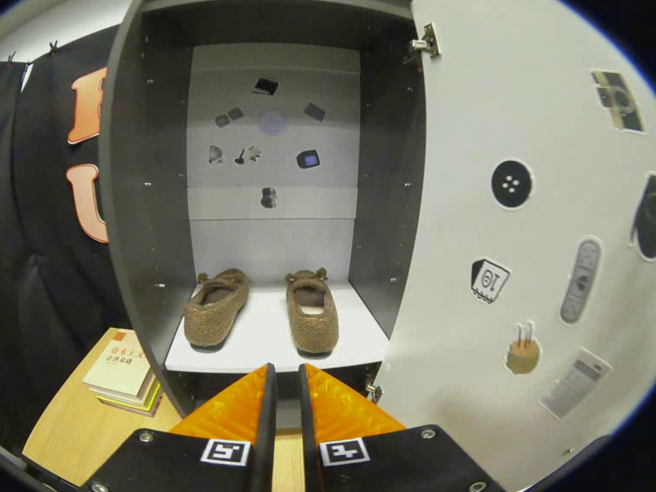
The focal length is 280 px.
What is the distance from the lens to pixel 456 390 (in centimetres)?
22.3

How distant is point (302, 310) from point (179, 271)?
227mm

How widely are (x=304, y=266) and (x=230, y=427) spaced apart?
54.2cm

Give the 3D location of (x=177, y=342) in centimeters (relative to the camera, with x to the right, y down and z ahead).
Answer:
(-22.1, 16.8, 35.6)

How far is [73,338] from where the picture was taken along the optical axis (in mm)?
687

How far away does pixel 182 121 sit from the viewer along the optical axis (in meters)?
0.419

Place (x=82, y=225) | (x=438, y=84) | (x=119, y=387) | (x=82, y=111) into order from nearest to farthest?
(x=438, y=84) → (x=119, y=387) → (x=82, y=111) → (x=82, y=225)

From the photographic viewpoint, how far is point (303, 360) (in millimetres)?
363

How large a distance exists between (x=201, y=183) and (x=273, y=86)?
27.3cm

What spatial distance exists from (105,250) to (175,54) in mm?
702

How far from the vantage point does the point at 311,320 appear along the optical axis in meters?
0.360

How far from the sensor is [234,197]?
529mm

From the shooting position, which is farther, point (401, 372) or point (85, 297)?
point (85, 297)

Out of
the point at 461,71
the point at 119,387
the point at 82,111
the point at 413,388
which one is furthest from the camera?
the point at 82,111

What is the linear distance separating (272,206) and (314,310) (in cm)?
26.2

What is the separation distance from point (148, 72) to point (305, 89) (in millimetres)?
342

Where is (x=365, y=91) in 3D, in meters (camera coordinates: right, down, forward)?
(0.088, -0.352, 0.483)

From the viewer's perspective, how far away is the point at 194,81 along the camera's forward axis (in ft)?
1.383

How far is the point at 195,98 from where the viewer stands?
43.8 centimetres

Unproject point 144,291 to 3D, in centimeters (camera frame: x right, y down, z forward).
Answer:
(-21.5, 6.2, 27.8)

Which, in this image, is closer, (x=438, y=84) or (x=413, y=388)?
(x=438, y=84)

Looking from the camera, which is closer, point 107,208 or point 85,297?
point 107,208

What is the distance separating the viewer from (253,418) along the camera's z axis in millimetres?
85
